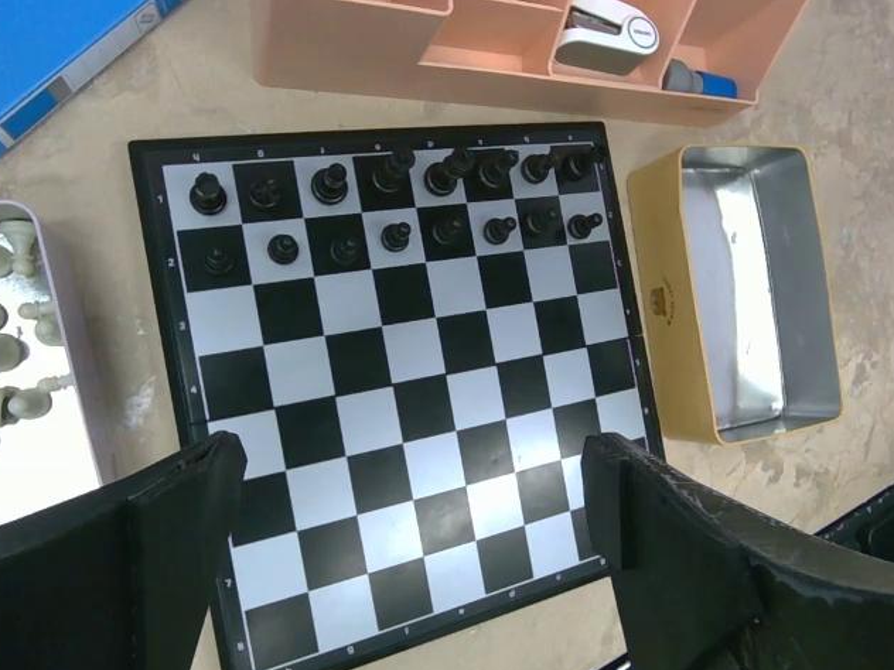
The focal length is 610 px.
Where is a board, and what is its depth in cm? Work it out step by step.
Location: (410, 373)
Edge pixels: (366, 132), (454, 629)
Apparent size = √((454 − 366)² + (629 − 132)²) = 505 px
Real size ≈ 27.9 cm
Distance from the camera = focal length × real size ÷ apparent size = 610 × 27.9 ÷ 505 = 33.7 cm
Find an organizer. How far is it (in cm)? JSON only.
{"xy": [419, 48], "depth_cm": 30.8}
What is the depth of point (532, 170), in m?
0.367
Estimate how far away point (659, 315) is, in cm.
39.8
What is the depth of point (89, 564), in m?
0.083
